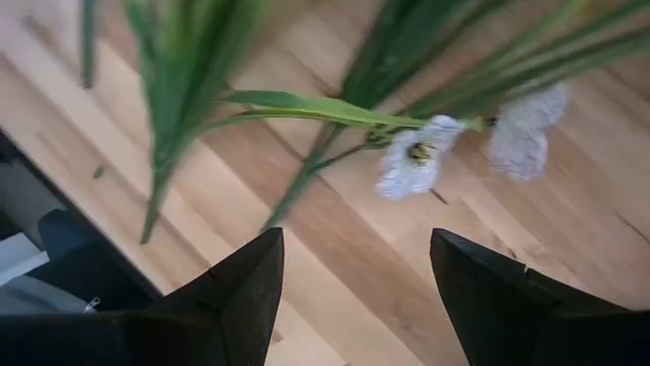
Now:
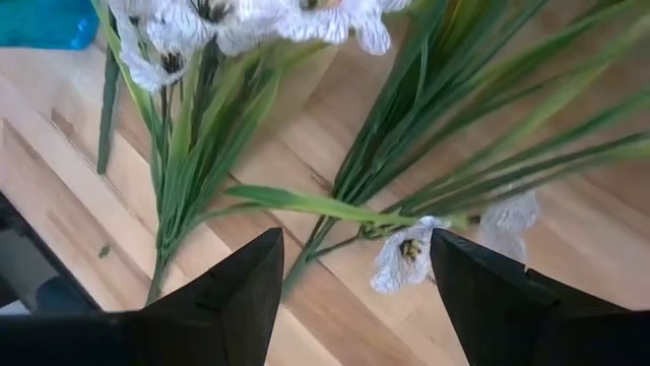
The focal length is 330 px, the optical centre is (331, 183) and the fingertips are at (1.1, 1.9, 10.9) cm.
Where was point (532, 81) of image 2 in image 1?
out of view
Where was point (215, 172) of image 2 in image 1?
[212, 75]
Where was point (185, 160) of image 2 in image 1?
[177, 60]
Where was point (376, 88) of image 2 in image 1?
out of view
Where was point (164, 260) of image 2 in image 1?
[160, 180]
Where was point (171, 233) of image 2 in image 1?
[165, 150]
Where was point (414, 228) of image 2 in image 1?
[426, 128]
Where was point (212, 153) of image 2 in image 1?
[206, 57]
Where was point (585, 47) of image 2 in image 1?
out of view
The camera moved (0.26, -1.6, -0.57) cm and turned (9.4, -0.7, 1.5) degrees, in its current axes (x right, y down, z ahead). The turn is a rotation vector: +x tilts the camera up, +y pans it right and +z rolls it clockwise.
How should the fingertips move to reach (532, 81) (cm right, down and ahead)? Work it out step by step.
In image 1: out of view, so can't triangulate
Depth ≈ 10.6 cm
Right of the camera = (x - centre x) × depth / focal length = (532 - 331) × 10.6 / 330 = 6.5 cm
Down from the camera = (y - centre y) × depth / focal length = (81 - 183) × 10.6 / 330 = -3.3 cm
Offset = (right, down, depth) - fingertips = (6.5, -3.3, 10.6) - (1.1, 1.9, 10.9) = (5.4, -5.2, -0.3) cm
Between the fingers? no
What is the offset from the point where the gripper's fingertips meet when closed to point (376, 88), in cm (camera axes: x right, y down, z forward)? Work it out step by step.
In image 1: out of view, so can't triangulate
Depth ≈ 12.9 cm
Right of the camera = (x - centre x) × depth / focal length = (376 - 331) × 12.9 / 330 = 1.8 cm
Down from the camera = (y - centre y) × depth / focal length = (88 - 183) × 12.9 / 330 = -3.7 cm
Offset = (right, down, depth) - fingertips = (1.8, -3.7, 12.9) - (1.1, 1.9, 10.9) = (0.7, -5.6, 2.0) cm
Between the fingers? no
